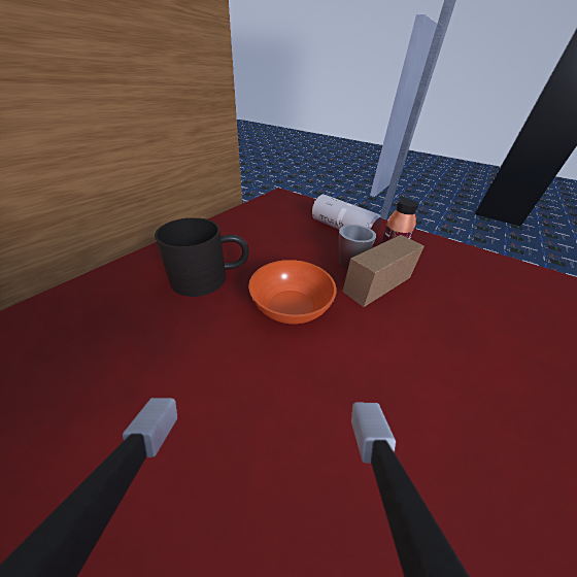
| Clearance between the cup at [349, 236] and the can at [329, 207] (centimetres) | 4.2 |
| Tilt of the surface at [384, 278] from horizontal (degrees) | 90 |
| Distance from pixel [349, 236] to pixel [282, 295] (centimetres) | 16.0 |
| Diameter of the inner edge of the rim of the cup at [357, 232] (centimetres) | 4.7 |
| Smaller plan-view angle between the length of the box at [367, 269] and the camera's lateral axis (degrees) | 38 |
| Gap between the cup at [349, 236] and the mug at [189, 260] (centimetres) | 14.1 |
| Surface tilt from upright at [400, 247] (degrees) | 90 |
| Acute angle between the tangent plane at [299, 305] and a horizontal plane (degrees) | 0 |
